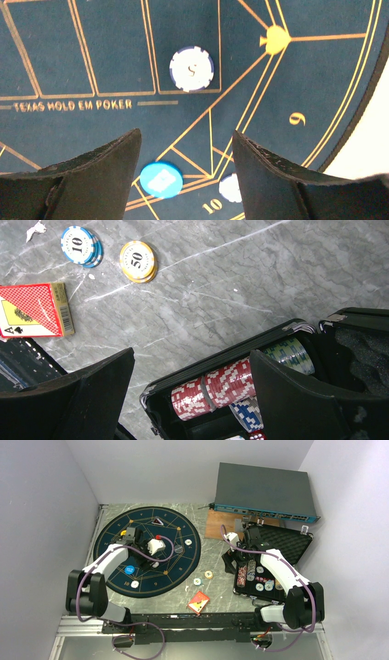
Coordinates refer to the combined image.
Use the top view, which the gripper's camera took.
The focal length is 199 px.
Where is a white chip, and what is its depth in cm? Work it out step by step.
Pixel: (191, 68)
Edges: (187, 47), (195, 90)
Span in the image = √((195 − 187)² + (90 − 47)²) = 44 px
Real span ≈ 3.9 cm
Depth = focal length × real span / span in the image = 199 × 3.9 / 44 = 17.6 cm
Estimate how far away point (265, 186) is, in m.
0.08
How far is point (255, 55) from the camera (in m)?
0.17
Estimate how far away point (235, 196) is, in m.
0.23
